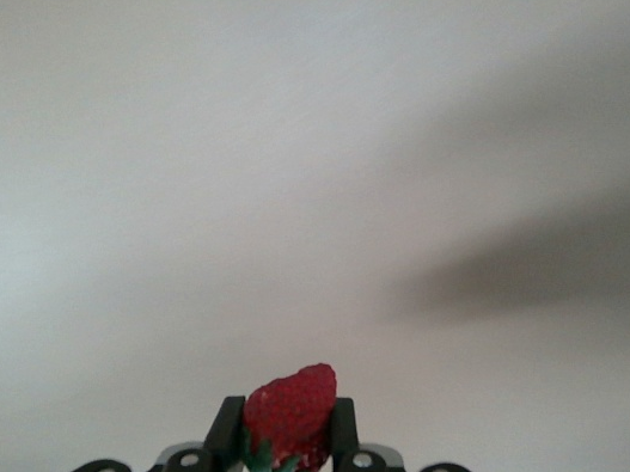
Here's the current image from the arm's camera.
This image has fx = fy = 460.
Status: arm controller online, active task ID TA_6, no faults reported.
Prompt: If I drew a straight line from the spot at pixel <37, 298> to the small red strawberry at pixel <288, 418>, how long would it be, in cm?
Response: 30.1cm

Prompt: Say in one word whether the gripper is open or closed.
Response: Closed

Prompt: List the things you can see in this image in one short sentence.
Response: A red strawberry with green leaves, black gripper fingers and a plain pale surface with soft shadows are in view.

Prompt: From the camera's point of view, is the spot at pixel <526, 378> or the spot at pixel <318, 452> farther away?
Response: the spot at pixel <526, 378>

Prompt: Roughly how far is the spot at pixel <307, 415> from the spot at pixel <318, 452> in the actual scene, in cm?
Response: 1.1cm

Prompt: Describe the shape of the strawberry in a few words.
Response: Roughly conical with a rounded tip

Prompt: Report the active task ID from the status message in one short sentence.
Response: The active task ID is TA_6.

Prompt: How far away from the viewer does the small red strawberry at pixel <288, 418> sit, in cm?
Response: 13.0cm

